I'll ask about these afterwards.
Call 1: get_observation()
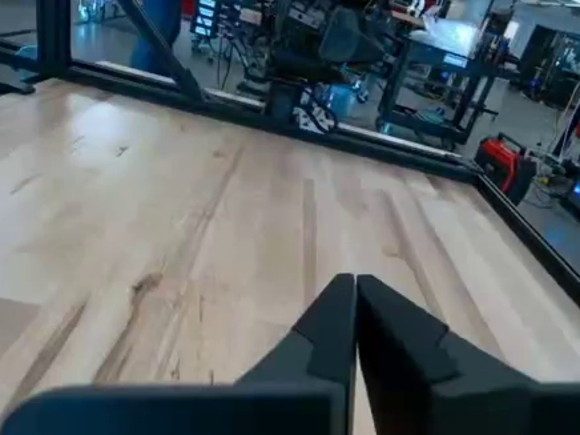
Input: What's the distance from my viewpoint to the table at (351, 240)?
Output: 18.5 inches
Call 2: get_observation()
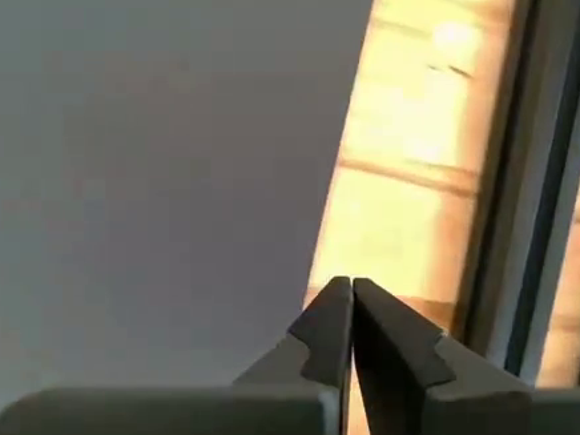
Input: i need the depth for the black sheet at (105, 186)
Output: 5.0 inches
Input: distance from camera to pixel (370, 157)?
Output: 5.3 inches
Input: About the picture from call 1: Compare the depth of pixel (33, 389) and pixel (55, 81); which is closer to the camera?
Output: Pixel (33, 389)
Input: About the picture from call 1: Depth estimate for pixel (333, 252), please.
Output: 17.3 inches
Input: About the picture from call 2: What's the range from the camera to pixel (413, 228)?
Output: 5.5 inches
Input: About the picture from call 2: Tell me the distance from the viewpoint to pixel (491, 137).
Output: 5.4 inches
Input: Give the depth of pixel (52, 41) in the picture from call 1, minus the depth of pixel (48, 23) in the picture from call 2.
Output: 22.0 inches
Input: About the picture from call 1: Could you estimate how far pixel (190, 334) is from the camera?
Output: 11.7 inches
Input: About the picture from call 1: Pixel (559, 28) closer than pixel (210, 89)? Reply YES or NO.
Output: NO
